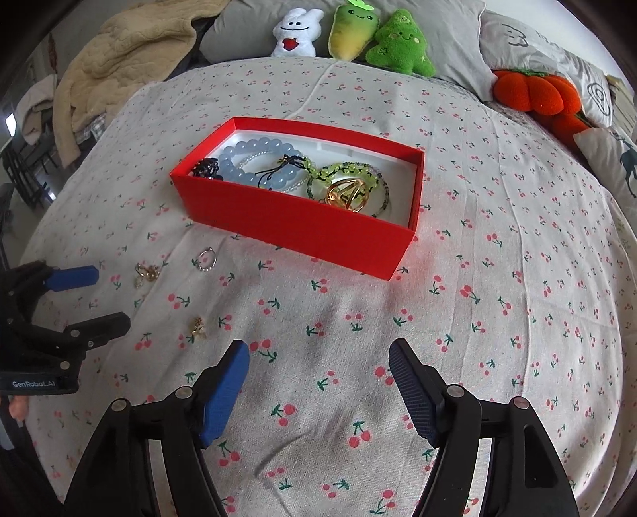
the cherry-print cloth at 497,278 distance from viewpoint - 166 mm
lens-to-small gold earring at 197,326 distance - 149 mm
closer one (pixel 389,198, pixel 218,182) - pixel 218,182
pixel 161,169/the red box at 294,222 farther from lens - pixel 161,169
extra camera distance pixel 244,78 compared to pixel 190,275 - 145 mm
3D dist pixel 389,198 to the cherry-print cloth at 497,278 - 114 mm
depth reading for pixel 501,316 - 149 mm
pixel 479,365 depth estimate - 133 mm
